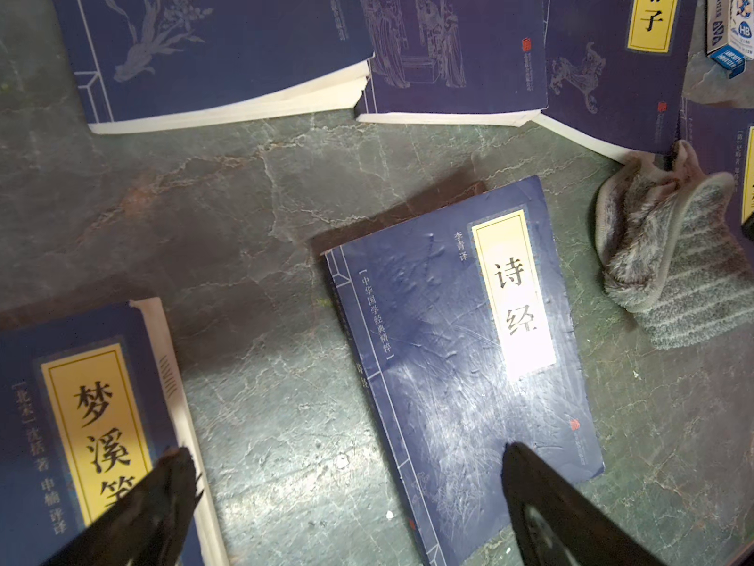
the grey fluffy cloth at pixel (681, 278) offset from gripper (L/R) ... Right 240 millimeters.
range to the book at pixel (448, 286) from gripper tips ... 121 millimeters.
the grey fluffy cloth at pixel (681, 278) forward distance from tips along the gripper's axis ... 142 millimeters.
